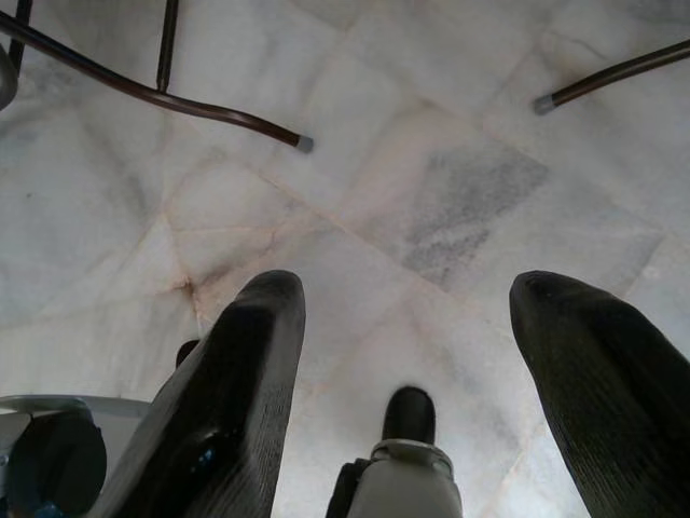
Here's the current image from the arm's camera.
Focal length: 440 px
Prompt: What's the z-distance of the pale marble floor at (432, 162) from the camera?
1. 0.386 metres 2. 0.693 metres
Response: 2. 0.693 metres

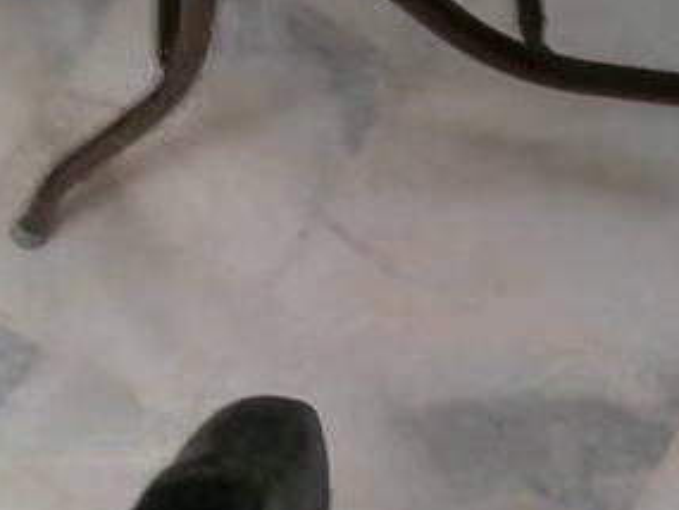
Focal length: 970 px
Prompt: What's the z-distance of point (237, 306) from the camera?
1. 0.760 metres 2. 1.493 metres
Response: 1. 0.760 metres

